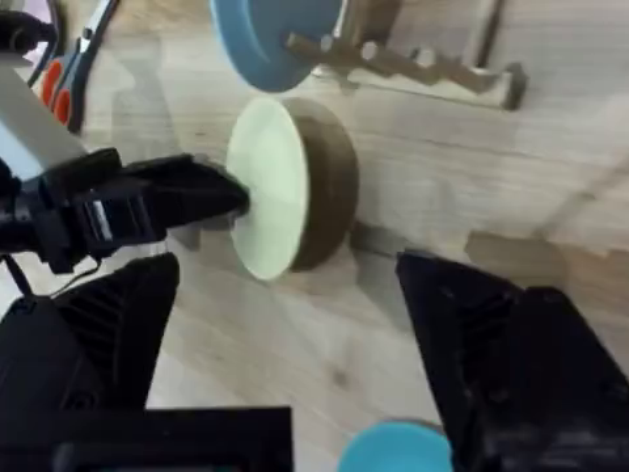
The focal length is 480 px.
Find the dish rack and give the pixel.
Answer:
[417, 66]

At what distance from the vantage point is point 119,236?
0.989 feet

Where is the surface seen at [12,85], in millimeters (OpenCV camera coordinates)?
(-210, -104, 319)

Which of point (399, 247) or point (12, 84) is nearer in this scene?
point (399, 247)

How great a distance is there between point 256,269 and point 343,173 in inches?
3.51

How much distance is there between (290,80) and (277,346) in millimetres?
182

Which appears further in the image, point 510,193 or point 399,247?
point 399,247

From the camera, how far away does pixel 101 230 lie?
0.301m

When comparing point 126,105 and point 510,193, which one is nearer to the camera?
point 510,193

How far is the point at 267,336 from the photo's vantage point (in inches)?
13.36

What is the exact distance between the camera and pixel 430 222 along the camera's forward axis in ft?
0.859

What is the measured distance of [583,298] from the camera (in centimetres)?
22.0

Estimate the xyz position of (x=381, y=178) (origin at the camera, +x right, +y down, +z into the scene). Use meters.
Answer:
(0.038, -0.033, 0.278)

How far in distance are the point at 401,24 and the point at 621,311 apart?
0.178 meters

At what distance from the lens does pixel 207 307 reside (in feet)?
1.242

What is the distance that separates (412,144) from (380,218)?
0.045 m

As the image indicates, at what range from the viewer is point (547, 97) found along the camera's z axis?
0.225 meters

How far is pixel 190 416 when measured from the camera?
10.2 centimetres
